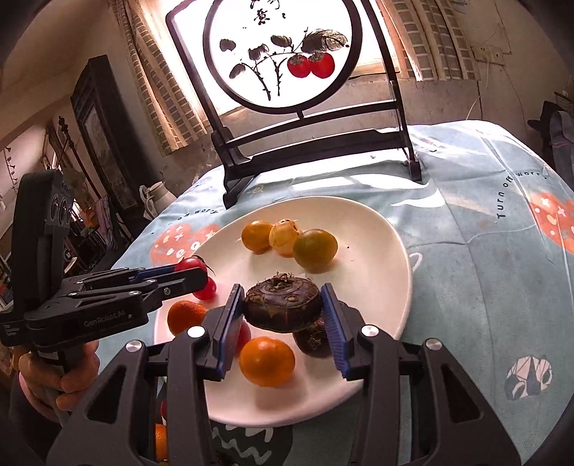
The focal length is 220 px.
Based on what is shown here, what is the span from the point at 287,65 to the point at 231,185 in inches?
10.14

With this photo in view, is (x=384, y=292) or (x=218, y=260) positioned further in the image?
(x=218, y=260)

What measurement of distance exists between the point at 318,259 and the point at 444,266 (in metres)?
0.12

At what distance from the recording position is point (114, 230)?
1.49 metres

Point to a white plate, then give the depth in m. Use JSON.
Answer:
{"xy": [376, 251], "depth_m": 0.189}

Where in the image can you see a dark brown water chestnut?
[283, 301]

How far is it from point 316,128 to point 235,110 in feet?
1.38

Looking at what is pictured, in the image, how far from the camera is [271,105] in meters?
0.35

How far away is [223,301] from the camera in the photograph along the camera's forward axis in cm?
22.7

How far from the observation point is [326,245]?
7.87 inches

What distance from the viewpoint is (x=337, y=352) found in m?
0.08

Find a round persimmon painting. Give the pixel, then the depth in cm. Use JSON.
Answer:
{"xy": [284, 53], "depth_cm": 27.2}

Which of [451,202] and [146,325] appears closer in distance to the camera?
[451,202]

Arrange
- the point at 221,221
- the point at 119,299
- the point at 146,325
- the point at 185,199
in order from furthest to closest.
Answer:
the point at 185,199, the point at 221,221, the point at 146,325, the point at 119,299

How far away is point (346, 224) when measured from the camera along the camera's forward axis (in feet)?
0.76

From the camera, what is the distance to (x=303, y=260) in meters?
0.20

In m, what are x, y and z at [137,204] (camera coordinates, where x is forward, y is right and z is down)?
(1.348, -1.081, -0.215)

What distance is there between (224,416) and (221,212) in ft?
1.18

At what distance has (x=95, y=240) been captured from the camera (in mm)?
2342

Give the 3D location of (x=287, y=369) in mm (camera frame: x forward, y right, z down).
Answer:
(125, 2, 88)
